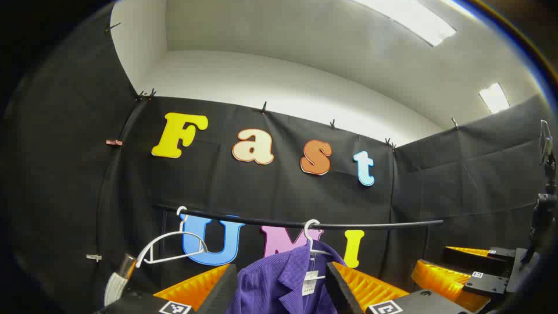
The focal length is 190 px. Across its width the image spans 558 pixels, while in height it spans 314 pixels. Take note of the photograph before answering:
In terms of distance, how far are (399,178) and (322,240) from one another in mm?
829

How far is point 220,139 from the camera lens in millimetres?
1053

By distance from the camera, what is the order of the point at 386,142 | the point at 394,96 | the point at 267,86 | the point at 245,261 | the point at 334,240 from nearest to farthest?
the point at 245,261
the point at 334,240
the point at 386,142
the point at 267,86
the point at 394,96

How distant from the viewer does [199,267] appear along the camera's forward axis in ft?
2.285

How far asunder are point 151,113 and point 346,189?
1404 mm

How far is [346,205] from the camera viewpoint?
1052 mm

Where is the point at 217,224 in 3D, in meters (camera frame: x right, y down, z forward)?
(-0.309, 0.372, 0.824)

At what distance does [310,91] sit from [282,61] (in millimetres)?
714

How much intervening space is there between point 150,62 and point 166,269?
2585mm

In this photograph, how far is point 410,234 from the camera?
89.8cm

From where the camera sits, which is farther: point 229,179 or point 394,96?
point 394,96

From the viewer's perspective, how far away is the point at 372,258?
932 millimetres

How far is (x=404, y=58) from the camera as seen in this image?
58.88 inches

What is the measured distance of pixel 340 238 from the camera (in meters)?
0.949

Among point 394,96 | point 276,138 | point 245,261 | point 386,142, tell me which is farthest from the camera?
point 394,96

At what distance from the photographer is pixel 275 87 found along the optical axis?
1.906 meters

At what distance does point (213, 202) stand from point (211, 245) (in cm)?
24.8

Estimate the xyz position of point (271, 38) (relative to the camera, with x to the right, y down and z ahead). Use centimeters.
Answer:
(-10.1, -169.7, 189.0)

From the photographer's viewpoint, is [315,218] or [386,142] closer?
[315,218]

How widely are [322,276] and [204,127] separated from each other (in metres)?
1.047

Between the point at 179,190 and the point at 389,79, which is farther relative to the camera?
the point at 389,79

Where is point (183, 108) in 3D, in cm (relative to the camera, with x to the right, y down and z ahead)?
(-63.2, -38.4, 109.1)

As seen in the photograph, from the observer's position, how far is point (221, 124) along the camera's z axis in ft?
3.625
